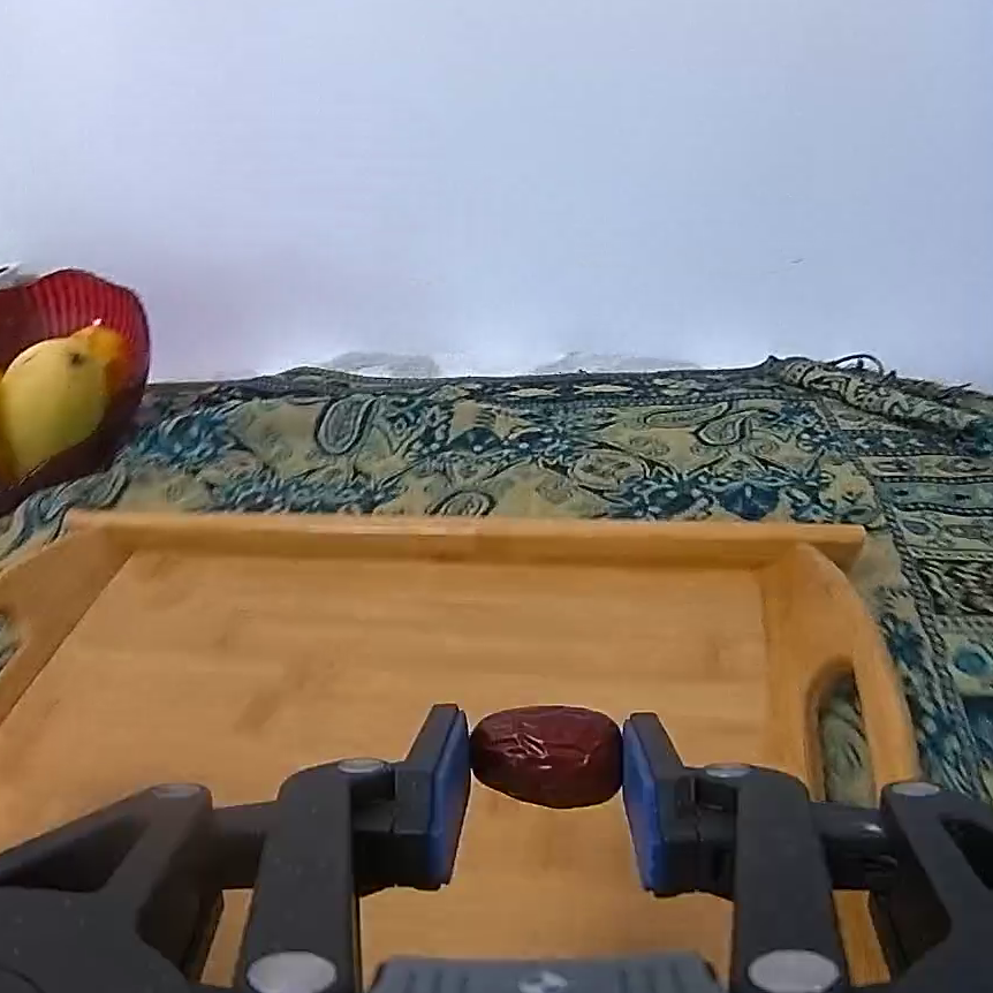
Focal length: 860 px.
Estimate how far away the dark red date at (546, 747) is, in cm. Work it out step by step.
Physical size: about 1.7 cm
Endpoints: (546, 705), (546, 808)
Size in the image = 808 - 705 = 103 px
Depth = focal length * physical size / size in the image = 860 * 1.7 / 103 = 14.2 cm
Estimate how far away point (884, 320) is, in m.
0.616
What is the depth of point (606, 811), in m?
0.249
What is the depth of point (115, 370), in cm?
51.3
